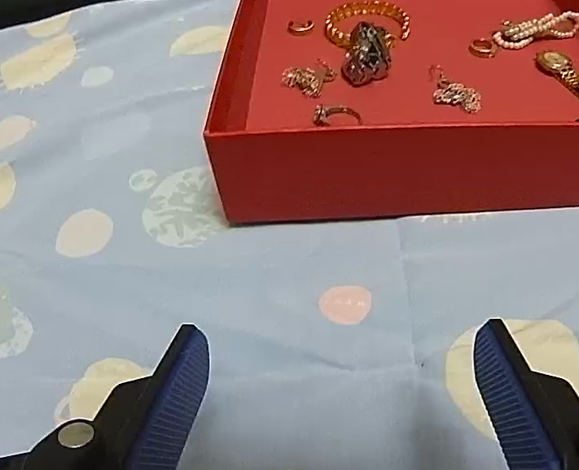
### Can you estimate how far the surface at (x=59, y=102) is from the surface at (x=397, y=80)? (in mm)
Best guess: 217 millimetres.

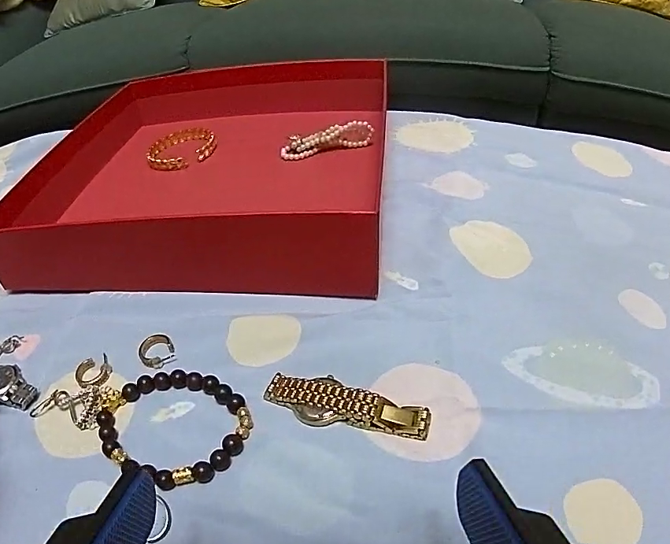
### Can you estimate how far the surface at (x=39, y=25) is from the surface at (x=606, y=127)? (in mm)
Best guess: 1589 millimetres.

